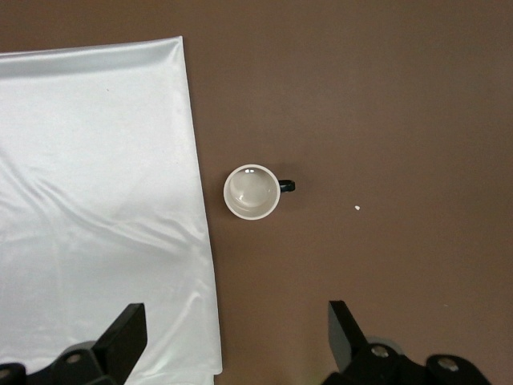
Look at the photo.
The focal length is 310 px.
In the wrist camera image, the vertical offset of the mug located at (252, 192) from the gripper's pointing line is 11 mm up.
The mug located at (252, 192) lies ahead of the gripper tips, along the gripper axis, by 447 mm.
The left/right displacement of the mug located at (252, 192) relative to the tool tip is 4 mm to the right.
